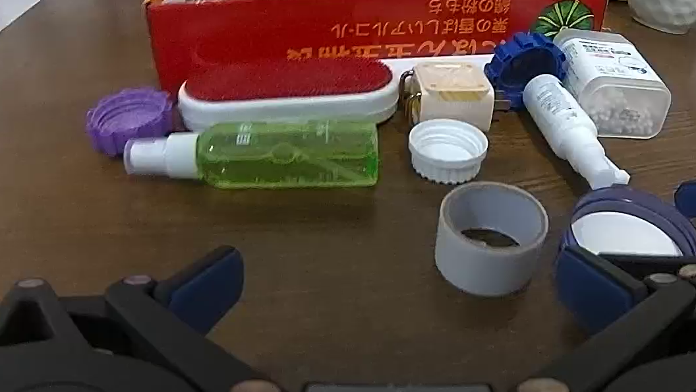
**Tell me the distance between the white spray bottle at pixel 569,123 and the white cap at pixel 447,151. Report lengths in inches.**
That's roughly 3 inches.

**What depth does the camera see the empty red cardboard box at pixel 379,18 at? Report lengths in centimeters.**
Somewhere near 31 centimeters.

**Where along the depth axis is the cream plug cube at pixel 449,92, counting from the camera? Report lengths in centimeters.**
About 27 centimeters.

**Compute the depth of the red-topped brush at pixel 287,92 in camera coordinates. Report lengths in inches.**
The camera is 11 inches from the red-topped brush at pixel 287,92.

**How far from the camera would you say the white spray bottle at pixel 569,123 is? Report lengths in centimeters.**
Roughly 26 centimeters.

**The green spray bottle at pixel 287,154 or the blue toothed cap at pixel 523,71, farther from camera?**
The more distant is the blue toothed cap.

